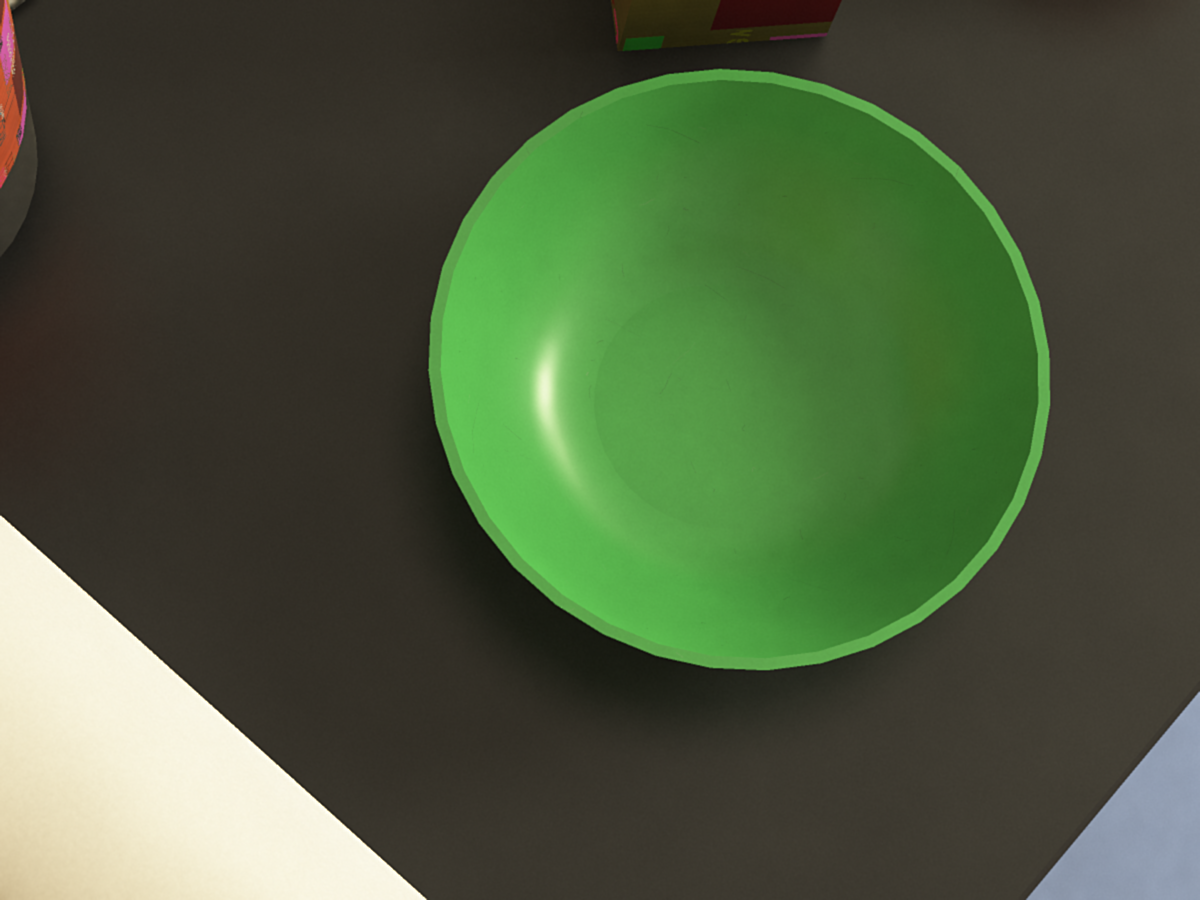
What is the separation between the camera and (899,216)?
80.7 centimetres

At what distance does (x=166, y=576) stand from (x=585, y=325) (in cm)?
12.9

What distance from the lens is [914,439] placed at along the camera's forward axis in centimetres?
80.6

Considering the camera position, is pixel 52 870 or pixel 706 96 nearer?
pixel 52 870

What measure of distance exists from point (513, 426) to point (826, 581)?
9.1cm

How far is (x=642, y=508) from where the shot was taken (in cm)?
80.0

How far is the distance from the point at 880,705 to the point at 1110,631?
66 mm

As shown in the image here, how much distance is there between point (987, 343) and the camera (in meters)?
0.796

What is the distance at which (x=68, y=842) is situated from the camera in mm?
410

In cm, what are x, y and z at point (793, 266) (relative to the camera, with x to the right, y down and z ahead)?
(5.2, -5.0, 82.1)

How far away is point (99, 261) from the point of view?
0.807 metres

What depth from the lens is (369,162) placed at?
82.2 cm

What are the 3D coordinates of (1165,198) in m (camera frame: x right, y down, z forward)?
(0.157, -0.070, 0.844)

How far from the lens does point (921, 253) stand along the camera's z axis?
0.807 m

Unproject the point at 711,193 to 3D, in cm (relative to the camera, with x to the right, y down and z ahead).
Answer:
(3.0, -6.9, 81.5)

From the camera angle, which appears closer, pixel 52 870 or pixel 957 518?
pixel 52 870

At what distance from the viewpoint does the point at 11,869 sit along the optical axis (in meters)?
0.408

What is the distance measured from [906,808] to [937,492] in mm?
83

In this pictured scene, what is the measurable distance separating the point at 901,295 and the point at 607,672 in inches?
5.05

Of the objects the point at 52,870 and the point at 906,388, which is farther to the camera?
the point at 906,388

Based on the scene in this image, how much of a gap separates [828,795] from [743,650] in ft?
0.181
